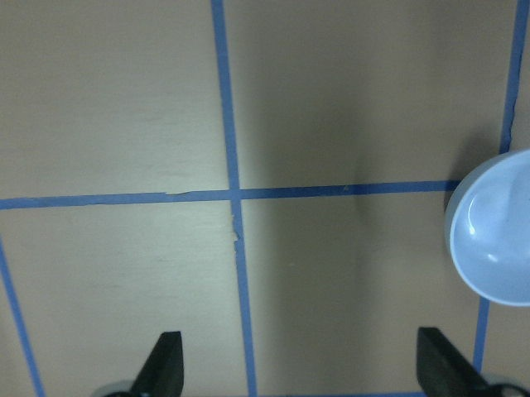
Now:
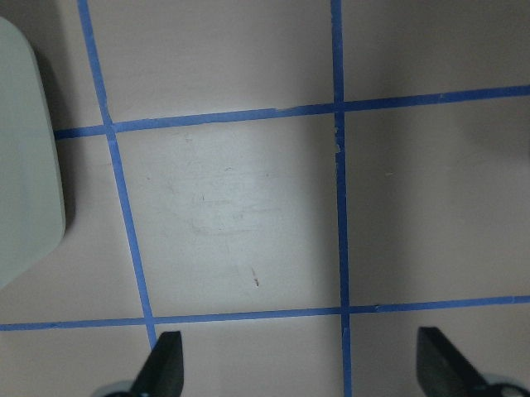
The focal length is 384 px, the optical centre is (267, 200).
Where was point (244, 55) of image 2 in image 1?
[129, 137]
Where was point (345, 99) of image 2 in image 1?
[241, 187]
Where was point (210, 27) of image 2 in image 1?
[90, 106]
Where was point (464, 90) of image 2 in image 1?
[369, 183]
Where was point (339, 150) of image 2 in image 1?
[237, 238]
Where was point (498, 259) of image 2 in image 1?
[412, 354]
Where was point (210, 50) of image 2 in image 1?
[91, 129]
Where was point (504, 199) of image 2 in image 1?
[416, 295]
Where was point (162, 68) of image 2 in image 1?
[40, 145]
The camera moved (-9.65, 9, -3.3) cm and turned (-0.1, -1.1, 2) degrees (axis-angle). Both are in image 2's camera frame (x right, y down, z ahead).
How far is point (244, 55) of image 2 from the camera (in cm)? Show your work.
Match in image 1: (129, 137)
Lens distortion: small
Corrected for the turn = (129, 137) rotated by (0.1, 1.1, -2) degrees = (135, 141)
Shift in x = 135 - 244 = -109 px
Pixels from centre = 135 - 267 = -132 px
Depth = (focal length × move right - pixels from centre × move ahead) / shift = (384 × (-9.65) - (-132) × (-3.3)) / (-109) = (-3705.6 - 435.6) / (-109) = -4141.2 / (-109) = 38.0 cm
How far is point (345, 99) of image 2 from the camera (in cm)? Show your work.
Match in image 1: (241, 187)
Lens distortion: small
Corrected for the turn = (241, 187) rotated by (0.1, 1.1, -2) degrees = (248, 187)
Shift in x = 248 - 345 = -97 px
Pixels from centre = 248 - 267 = -19 px
Depth = (focal length × move right - pixels from centre × move ahead) / shift = (384 × (-9.65) - (-19) × (-3.3)) / (-97) = (-3705.6 - 62.7) / (-97) = -3768.3 / (-97) = 38.8 cm
